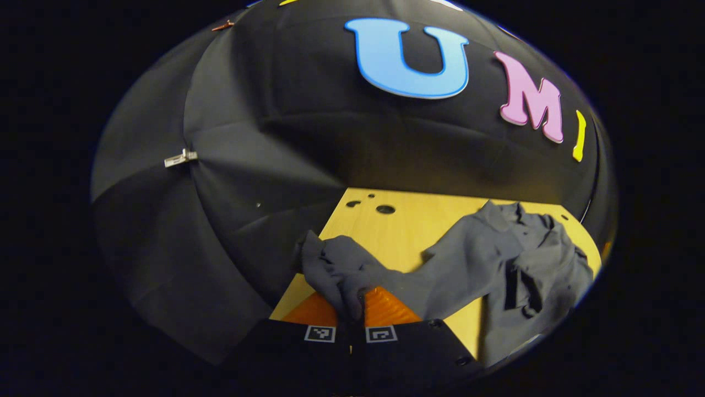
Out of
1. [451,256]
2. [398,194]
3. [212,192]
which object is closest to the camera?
[451,256]

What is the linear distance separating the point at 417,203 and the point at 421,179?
0.08 m

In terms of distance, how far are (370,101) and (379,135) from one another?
0.10 m

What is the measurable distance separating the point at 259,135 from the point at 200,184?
0.772 ft

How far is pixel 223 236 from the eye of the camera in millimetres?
422

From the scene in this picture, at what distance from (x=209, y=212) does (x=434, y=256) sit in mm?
574

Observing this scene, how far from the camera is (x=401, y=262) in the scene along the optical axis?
0.31 meters

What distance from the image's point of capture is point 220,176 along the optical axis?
15.27 inches

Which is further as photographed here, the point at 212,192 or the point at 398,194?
the point at 398,194

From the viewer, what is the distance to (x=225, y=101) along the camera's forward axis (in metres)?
0.33

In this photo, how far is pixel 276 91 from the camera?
0.35 m

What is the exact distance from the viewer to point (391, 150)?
0.45 m

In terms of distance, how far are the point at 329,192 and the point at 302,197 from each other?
9.1 centimetres

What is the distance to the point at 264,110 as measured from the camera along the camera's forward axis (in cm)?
38.7

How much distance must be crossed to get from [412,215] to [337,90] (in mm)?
410

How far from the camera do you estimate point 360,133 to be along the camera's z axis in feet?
1.38

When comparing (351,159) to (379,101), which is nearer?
(379,101)

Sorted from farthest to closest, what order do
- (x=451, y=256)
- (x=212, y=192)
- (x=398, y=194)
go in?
(x=398, y=194) → (x=212, y=192) → (x=451, y=256)

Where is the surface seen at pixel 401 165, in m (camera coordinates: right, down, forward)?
(0.142, -0.122, 0.471)

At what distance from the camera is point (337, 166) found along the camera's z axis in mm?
508

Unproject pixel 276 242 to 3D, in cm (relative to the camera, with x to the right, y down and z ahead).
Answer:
(-24.0, 14.4, 52.1)

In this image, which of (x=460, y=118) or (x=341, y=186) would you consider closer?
(x=460, y=118)

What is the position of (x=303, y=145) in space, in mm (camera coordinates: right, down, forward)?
(-135, -186, 459)
